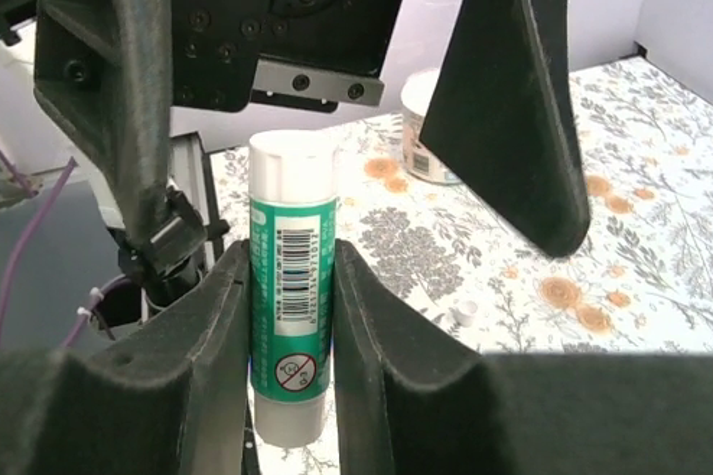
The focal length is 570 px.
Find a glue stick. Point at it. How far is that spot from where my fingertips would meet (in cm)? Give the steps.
Where the fingertips would meet: pixel (294, 252), depth ≈ 14.9 cm
Glue stick: pixel (293, 162), depth ≈ 11.5 cm
Ahead = object depth - fingertip depth = 11.5 - 14.9 = -3.4 cm
Right of the fingertips ≈ 0.0 cm
Down from the fingertips ≈ -2.3 cm
Straight-line distance = √(ahead² + right² + down²) = √((-3.4)² + 0.0² + (-2.3)²) = 4.1 cm
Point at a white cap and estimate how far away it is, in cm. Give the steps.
Pixel: (287, 425)
Opposite edges: (254, 420), (323, 421)
Size in pixels = √((323 - 254)² + (421 - 420)²) = 69 px
Actual size ≈ 1.7 cm
Depth = focal length · actual size / size in pixels = 570 · 1.7 / 69 = 14.0 cm
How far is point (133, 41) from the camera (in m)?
0.105
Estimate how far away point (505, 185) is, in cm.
14.7
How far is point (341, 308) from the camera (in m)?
0.110
